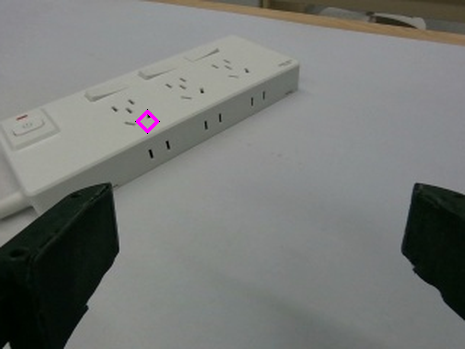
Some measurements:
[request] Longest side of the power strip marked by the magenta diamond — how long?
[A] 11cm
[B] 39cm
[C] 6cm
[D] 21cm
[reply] D
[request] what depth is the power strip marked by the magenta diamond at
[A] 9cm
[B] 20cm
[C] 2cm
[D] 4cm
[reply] B
